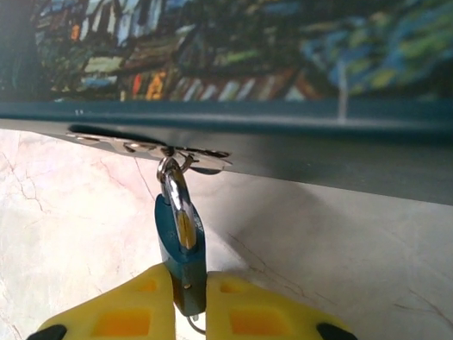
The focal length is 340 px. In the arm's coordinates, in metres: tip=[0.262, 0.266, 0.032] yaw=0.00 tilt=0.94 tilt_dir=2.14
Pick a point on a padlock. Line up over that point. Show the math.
Padlock: pixel (179, 242)
Where the gripper would land: (190, 288)
Gap right in the picture ≈ 0.008 m, ignoring height (the point only appears left of the landing spot because of the viewpoint)
Gap up in the picture ≈ 0.012 m
Picture right, in the arm's axes = (cos(yaw), sin(yaw)) = (cos(0.00), sin(0.00)) = (1.000, 0.000)
Picture up, in the arm's axes = (-sin(yaw), cos(yaw)) = (0.000, 1.000)
Move = gap right × picture right + gap up × picture up = 0.008 × (1.000, 0.000) + 0.012 × (0.000, 1.000) = (0.008, 0.012) m
New position = tip + move = (0.262, 0.266) + (0.008, 0.012) = (0.270, 0.278) m
Length of the move = √(0.008² + 0.012²) = 0.014 m
Lined up before moving (within 0.02 m)? 0.014 < 0.02, so yes
